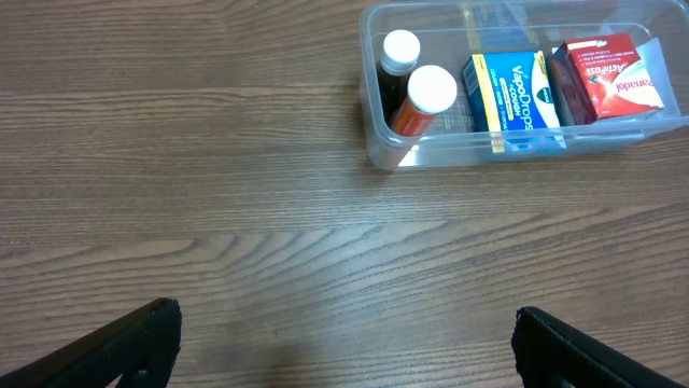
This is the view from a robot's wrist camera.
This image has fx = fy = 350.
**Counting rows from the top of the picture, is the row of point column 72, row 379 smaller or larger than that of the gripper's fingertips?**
Larger.

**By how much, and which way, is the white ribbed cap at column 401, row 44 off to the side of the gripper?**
Right: 43 millimetres.

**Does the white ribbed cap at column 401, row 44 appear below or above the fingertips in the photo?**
Above.

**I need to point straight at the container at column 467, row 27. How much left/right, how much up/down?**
Right: 116 millimetres; up: 70 millimetres.

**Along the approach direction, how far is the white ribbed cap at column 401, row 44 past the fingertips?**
About 225 millimetres.

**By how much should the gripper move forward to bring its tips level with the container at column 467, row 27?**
About 298 millimetres.

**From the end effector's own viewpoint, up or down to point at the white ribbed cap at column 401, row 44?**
Up.

